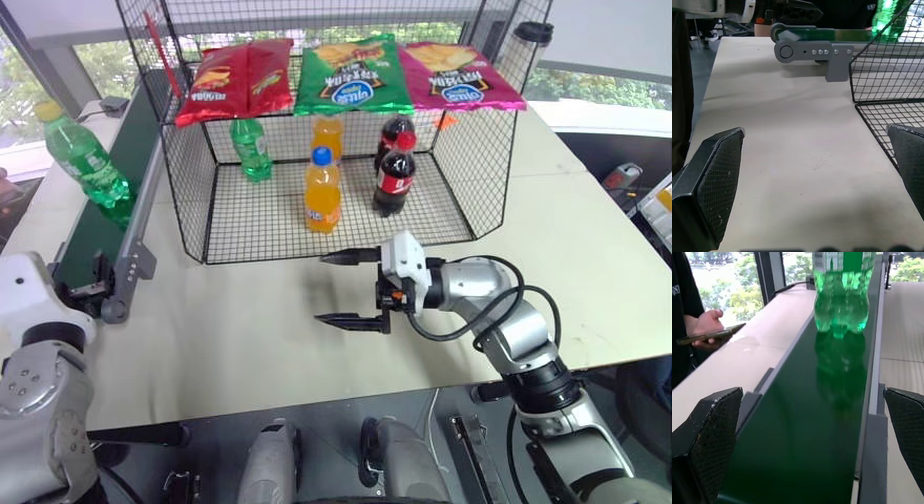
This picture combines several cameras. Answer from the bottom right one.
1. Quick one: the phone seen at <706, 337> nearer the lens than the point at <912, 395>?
no
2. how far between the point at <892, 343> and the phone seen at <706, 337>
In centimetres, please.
39.9
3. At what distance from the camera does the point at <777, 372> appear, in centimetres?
18.2
